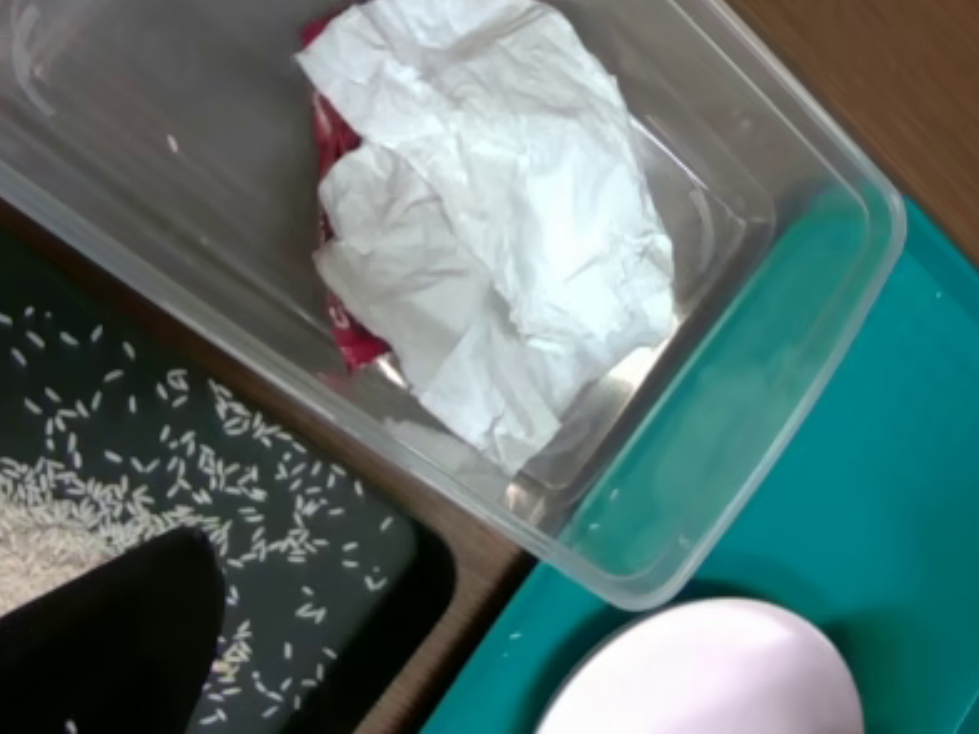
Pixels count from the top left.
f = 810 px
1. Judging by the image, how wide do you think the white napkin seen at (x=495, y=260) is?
Approx. 178 millimetres
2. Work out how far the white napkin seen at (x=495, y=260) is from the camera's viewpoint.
Approx. 304 millimetres
